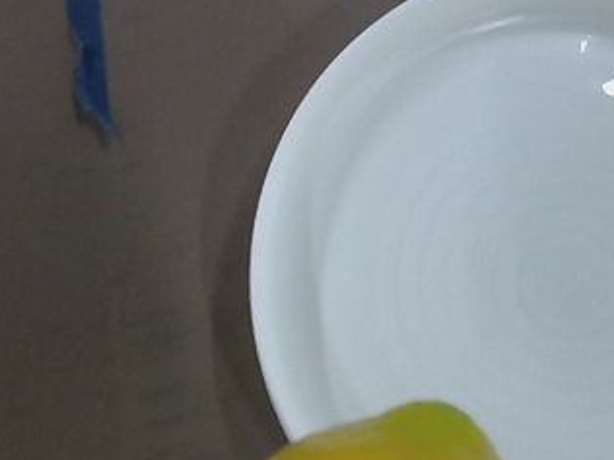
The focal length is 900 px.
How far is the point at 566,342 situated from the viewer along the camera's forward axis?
0.272 metres

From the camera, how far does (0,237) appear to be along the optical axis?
271mm

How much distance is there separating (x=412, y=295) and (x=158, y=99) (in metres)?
0.098

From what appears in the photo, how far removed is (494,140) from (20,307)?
0.499 ft

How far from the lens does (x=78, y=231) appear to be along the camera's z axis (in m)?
0.272

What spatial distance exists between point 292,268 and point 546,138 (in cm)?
8.8

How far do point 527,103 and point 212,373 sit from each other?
4.98 inches

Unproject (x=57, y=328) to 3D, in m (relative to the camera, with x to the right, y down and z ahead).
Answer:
(-0.075, 0.030, 0.269)

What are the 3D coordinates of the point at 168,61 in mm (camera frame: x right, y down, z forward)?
(-43, -52, 278)

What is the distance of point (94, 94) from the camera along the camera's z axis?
0.906ft

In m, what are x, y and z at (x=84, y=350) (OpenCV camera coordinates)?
(-0.066, 0.036, 0.269)

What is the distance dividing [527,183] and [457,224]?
0.025 meters

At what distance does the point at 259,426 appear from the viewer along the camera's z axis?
269 mm

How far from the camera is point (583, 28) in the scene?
28.3cm

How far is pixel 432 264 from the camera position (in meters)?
0.273

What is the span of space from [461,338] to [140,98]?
0.122 meters

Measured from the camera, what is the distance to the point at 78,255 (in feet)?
0.891

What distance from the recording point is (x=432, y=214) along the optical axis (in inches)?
10.81
